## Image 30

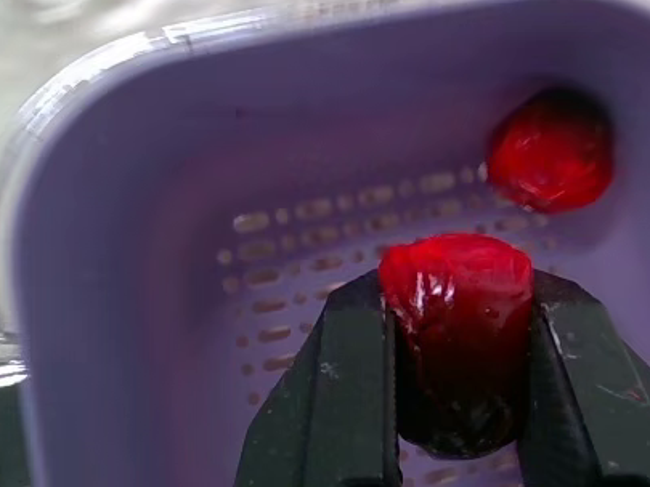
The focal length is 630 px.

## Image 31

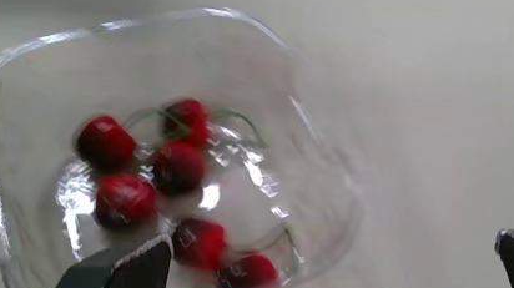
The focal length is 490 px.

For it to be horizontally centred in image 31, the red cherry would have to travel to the right.
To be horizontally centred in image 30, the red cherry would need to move left.
